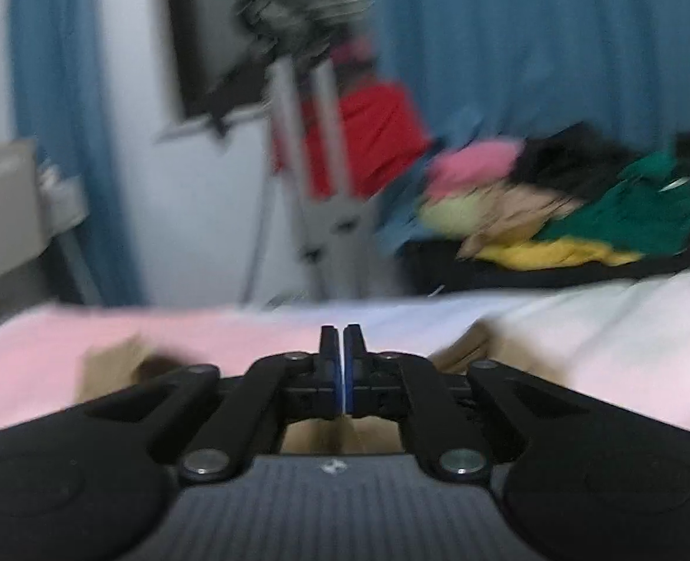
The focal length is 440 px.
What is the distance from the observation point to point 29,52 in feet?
4.103

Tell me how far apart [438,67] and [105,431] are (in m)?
1.283

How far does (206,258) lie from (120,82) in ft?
2.520

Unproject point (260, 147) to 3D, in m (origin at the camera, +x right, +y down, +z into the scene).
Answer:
(-0.283, -0.442, 1.402)

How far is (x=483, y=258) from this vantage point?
879 millimetres

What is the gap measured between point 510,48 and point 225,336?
118.1 cm

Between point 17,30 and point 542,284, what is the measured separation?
82.20 inches

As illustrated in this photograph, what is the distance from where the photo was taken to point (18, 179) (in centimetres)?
97.5

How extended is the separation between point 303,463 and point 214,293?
1645 millimetres

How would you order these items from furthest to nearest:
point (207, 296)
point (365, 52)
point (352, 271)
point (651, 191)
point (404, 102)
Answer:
1. point (207, 296)
2. point (365, 52)
3. point (352, 271)
4. point (404, 102)
5. point (651, 191)

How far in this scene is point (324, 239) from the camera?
103.2 cm

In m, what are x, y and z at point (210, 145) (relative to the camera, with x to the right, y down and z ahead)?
(-0.472, -0.465, 1.432)

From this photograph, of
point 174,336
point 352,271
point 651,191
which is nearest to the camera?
point 174,336

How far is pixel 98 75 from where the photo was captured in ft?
4.426

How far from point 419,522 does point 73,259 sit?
1.753m

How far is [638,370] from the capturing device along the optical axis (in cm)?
24.4

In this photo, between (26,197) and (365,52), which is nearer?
(26,197)

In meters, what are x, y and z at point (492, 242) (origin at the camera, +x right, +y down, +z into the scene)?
(0.316, -0.077, 0.901)

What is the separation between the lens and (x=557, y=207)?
89.3cm

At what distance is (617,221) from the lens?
0.799m

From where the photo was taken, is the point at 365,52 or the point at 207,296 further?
the point at 207,296

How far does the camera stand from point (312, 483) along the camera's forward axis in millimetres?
57
